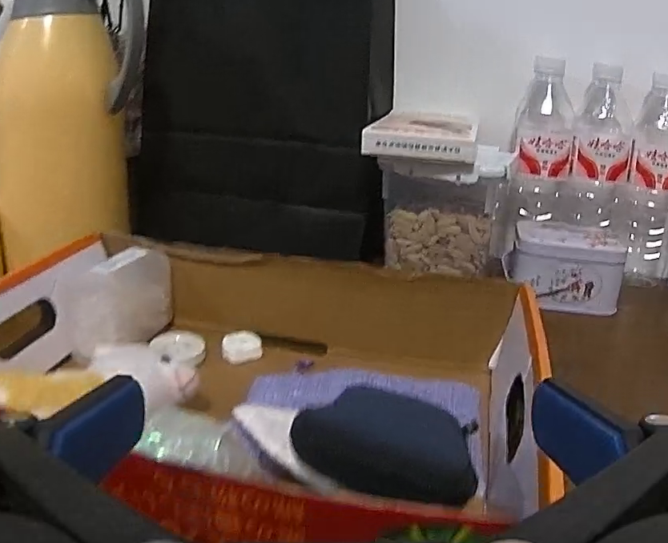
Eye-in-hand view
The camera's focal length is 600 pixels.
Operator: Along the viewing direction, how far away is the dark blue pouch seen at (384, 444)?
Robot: The camera is 8.2 inches from the dark blue pouch seen at (384, 444).
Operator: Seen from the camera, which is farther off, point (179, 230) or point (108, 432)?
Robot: Point (179, 230), I'd say.
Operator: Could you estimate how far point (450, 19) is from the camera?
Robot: It's roughly 23.1 inches from the lens.
